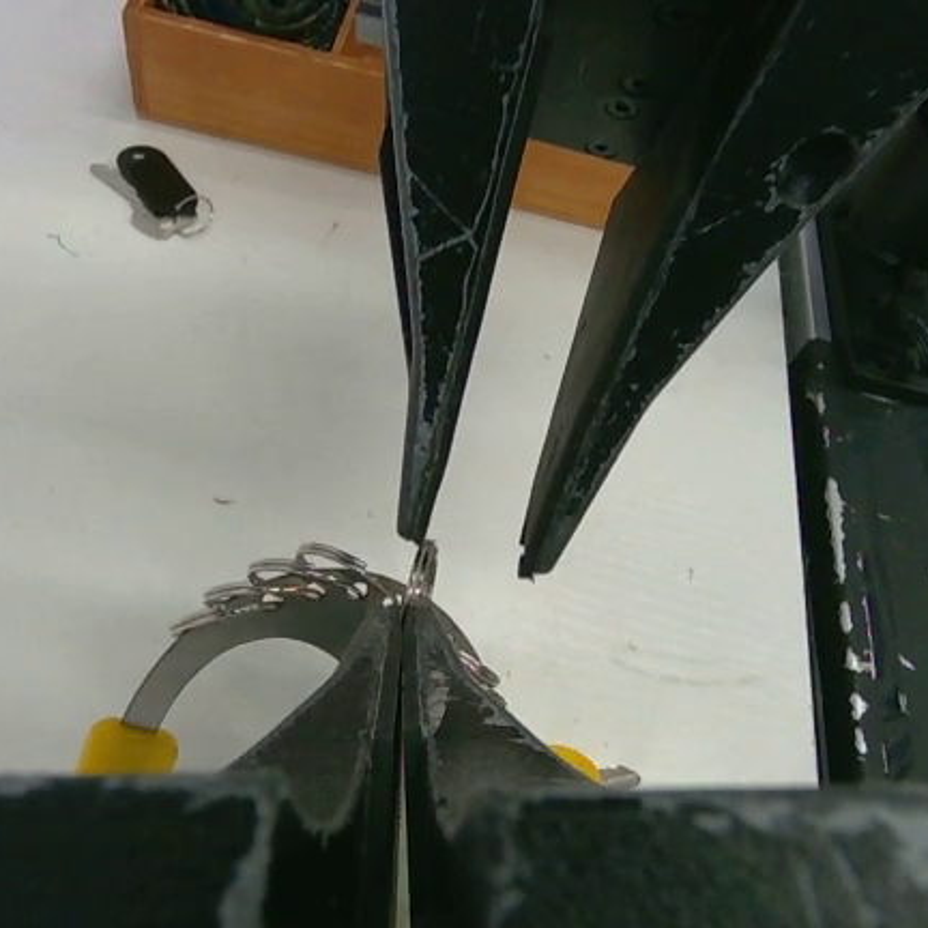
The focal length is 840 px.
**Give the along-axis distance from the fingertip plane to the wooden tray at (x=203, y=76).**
0.290 m

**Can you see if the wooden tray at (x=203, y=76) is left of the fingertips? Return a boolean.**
true

